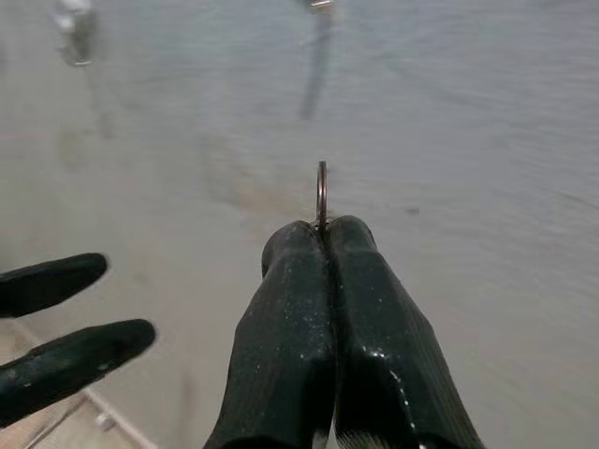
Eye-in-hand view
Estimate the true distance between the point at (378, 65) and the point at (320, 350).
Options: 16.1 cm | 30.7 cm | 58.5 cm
16.1 cm
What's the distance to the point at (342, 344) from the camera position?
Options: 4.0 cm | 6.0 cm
6.0 cm
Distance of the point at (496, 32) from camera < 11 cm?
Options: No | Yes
No
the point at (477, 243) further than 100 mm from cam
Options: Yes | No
Yes
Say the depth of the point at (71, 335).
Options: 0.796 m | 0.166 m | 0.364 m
0.166 m
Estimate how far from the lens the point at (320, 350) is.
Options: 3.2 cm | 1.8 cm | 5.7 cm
5.7 cm
